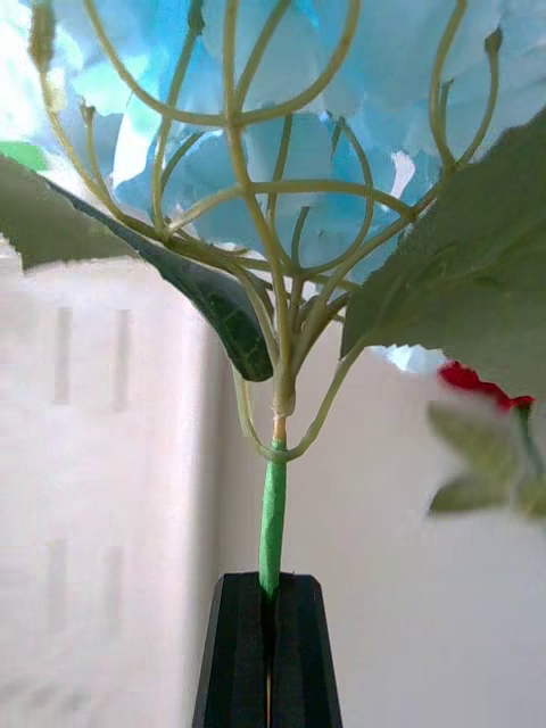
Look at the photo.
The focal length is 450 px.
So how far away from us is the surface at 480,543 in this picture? 31 cm
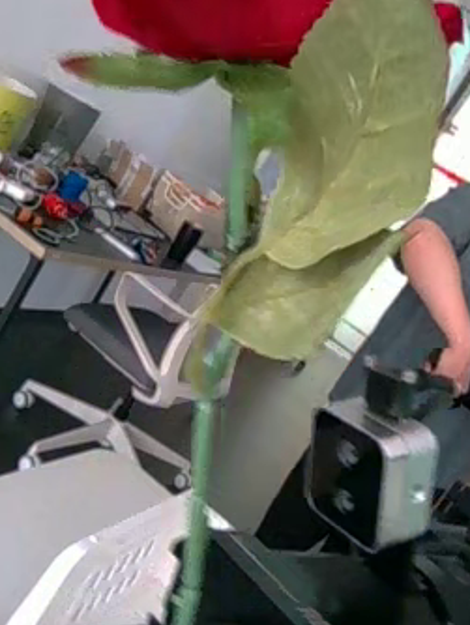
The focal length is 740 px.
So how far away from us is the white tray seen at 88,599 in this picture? 72 cm
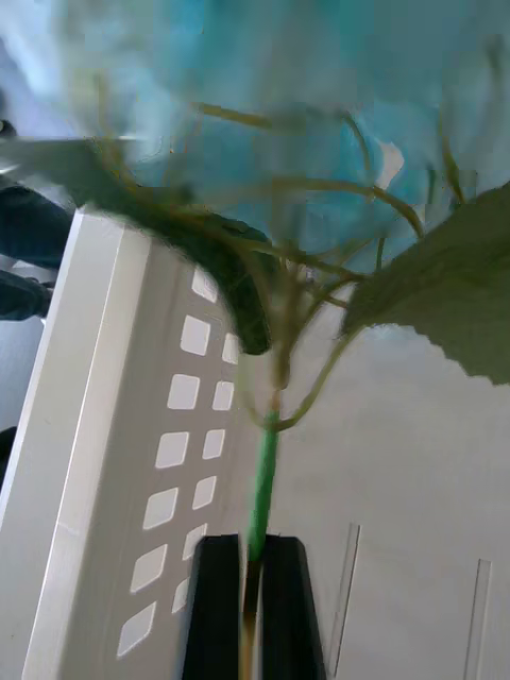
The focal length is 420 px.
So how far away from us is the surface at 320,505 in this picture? 22 cm
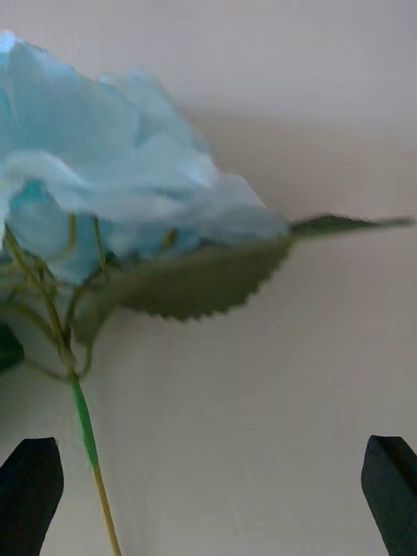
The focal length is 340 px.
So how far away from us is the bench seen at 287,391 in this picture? 14 cm
